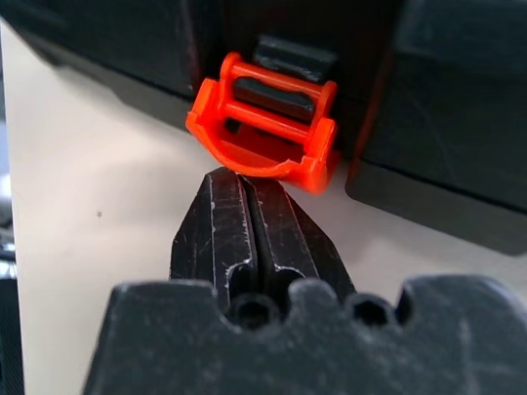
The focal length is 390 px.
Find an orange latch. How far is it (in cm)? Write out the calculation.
Pixel: (266, 125)
Opposite edges: (195, 100), (333, 141)
Size in the image = sqrt((333 - 195)^2 + (141 - 100)^2) = 144 px
Physical size: about 2.8 cm
Distance from the camera = focal length * physical size / size in the image = 390 * 2.8 / 144 = 7.6 cm
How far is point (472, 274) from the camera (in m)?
0.090
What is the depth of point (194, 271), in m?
0.062
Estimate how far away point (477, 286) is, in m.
0.048
